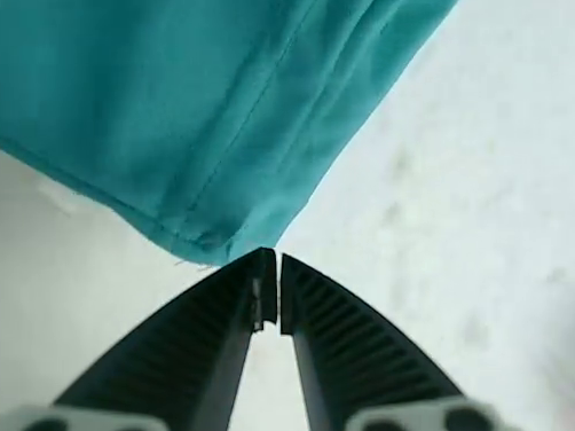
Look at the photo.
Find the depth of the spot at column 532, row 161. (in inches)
6.5 inches

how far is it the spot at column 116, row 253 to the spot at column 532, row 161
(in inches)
5.6 inches

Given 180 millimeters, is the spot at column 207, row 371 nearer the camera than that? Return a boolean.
True

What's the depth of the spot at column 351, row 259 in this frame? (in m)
0.181 meters

